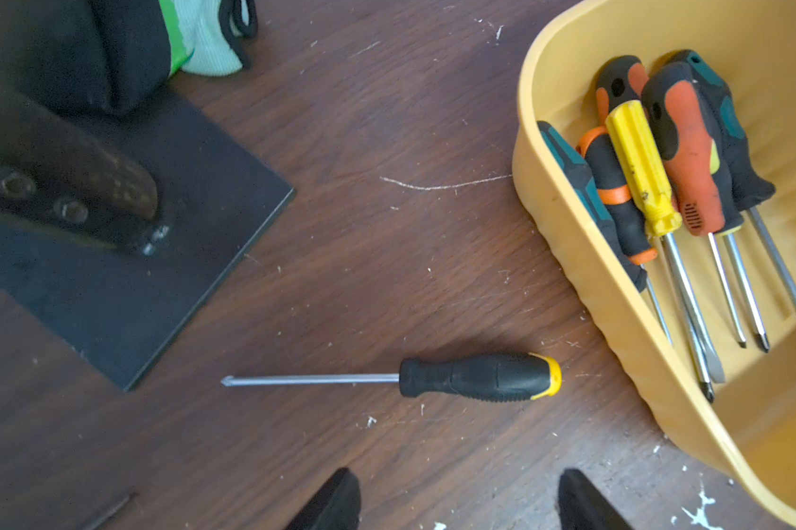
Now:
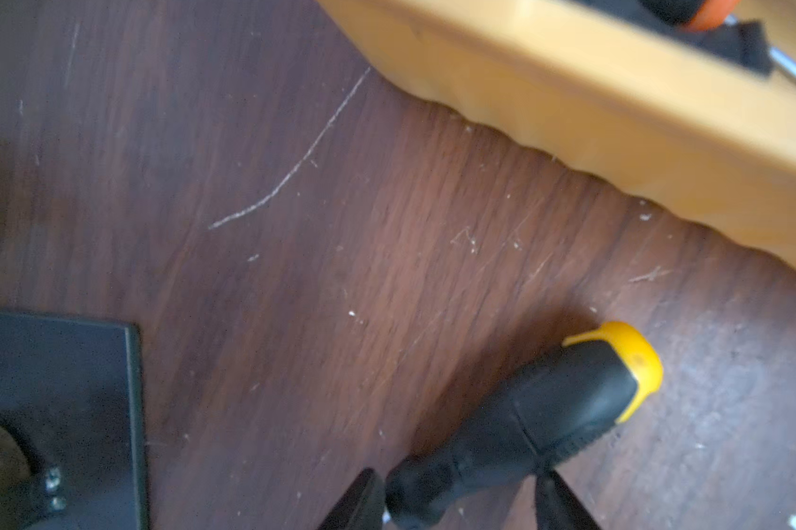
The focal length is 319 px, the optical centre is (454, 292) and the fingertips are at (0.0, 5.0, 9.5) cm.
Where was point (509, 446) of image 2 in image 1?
[485, 379]
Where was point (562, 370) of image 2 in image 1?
[525, 362]
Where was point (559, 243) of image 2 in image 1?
[543, 305]
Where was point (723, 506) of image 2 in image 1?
[551, 471]
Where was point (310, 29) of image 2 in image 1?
[490, 141]
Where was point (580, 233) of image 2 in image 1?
[554, 306]
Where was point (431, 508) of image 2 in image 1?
[424, 387]
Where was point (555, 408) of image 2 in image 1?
[513, 375]
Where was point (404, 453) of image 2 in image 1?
[410, 356]
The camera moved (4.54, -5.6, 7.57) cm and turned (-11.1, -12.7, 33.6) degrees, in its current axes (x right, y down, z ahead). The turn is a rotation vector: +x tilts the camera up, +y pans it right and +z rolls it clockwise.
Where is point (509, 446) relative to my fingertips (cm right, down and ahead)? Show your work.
In image 1: (485, 379)
Lens distortion: small
Without the rotation = (485, 379) rotated by (11.1, 12.7, -33.6) degrees = (581, 268)
Shift in y = 268 - 446 = -178 px
Pixels from centre = 268 - 292 = -24 px
Depth = (focal length * move down - pixels from centre * move ahead) / shift = (319 * (-5.6) - (-24) * 7.57) / (-178) = (-1786.4 - (-181.68)) / (-178) = -1604.72 / (-178) = 9.0 cm
Right of the camera ~ 1.6 cm
Down from the camera ~ 4.1 cm
From the fingertips = (right, down, depth) - fingertips = (1.6, 4.1, 9.0) - (0.0, 5.0, 9.5) = (1.6, -0.9, -0.5) cm
Is that point where the fingertips would close? maybe
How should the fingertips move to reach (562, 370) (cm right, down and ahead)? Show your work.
In image 1: (525, 362)
Lens distortion: small
Without the rotation = (525, 362) rotated by (11.1, 12.7, -33.6) degrees = (611, 230)
Shift in y = 230 - 370 = -140 px
Pixels from centre = 230 - 292 = -62 px
Depth = (focal length * move down - pixels from centre * move ahead) / shift = (319 * (-5.6) - (-62) * 7.57) / (-140) = (-1786.4 - (-469.34)) / (-140) = -1317.06 / (-140) = 9.4 cm
Right of the camera ~ 3.2 cm
Down from the camera ~ 2.1 cm
From the fingertips = (right, down, depth) - fingertips = (3.2, 2.1, 9.4) - (0.0, 5.0, 9.5) = (3.2, -2.9, -0.1) cm
Is that point where the fingertips would close? no
